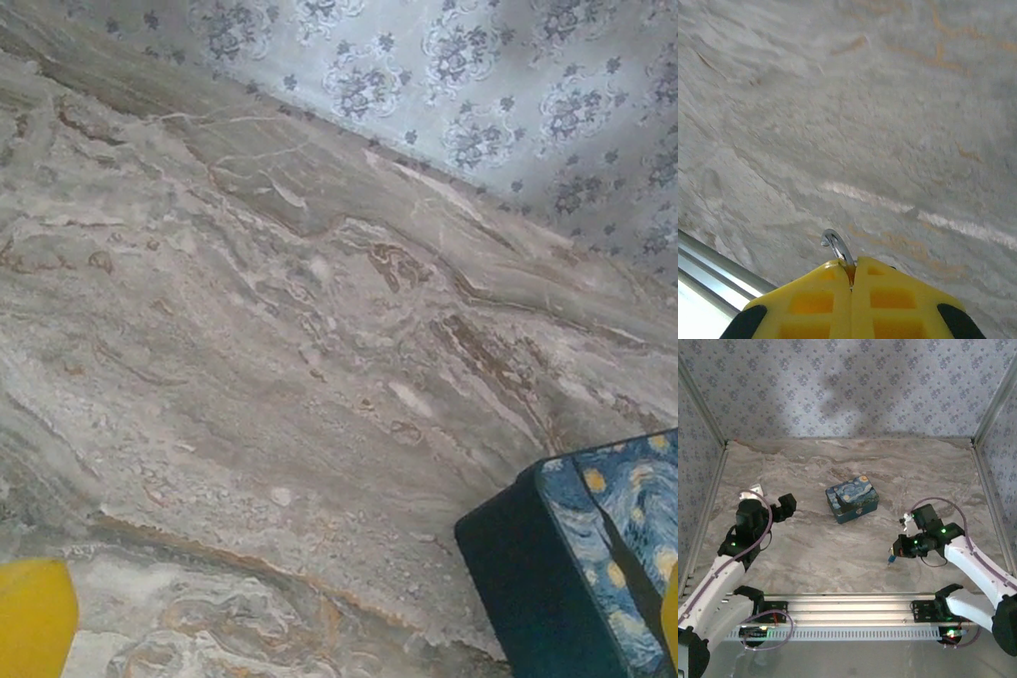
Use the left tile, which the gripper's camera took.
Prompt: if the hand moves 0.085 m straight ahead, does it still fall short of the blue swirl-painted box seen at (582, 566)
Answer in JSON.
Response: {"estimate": true}

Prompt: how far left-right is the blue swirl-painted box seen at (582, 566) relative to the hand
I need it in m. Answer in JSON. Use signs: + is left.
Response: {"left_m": -0.096}

